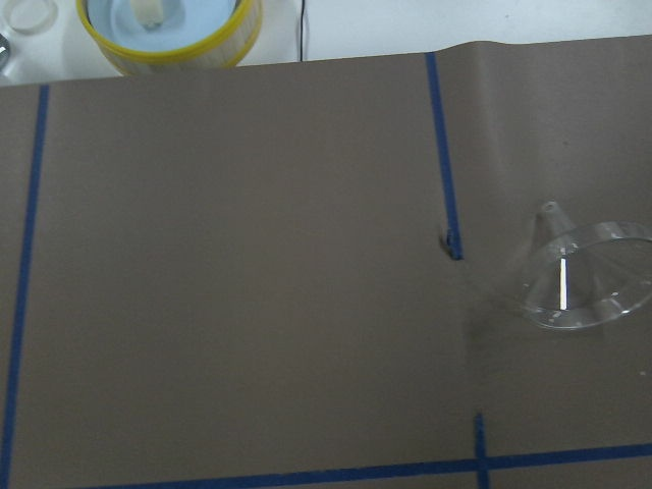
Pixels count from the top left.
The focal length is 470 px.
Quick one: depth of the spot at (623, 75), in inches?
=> It's about 19 inches away.
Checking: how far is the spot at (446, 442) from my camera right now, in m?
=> It's 0.39 metres away.
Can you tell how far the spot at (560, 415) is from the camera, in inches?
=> I'd estimate 16 inches.
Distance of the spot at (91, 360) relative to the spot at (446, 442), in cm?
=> Roughly 32 centimetres.
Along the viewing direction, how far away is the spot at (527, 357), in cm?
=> That's 41 centimetres.
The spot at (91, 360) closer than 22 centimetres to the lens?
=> nope
